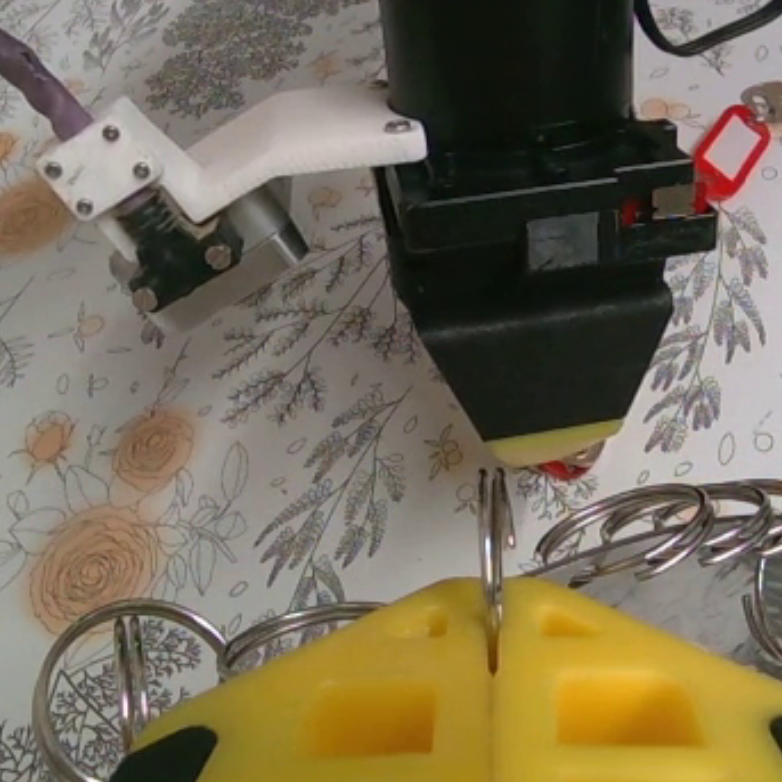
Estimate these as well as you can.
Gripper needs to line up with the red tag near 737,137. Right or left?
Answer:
Right
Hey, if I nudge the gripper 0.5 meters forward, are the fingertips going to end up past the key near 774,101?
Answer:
Yes
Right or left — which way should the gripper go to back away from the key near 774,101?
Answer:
Left
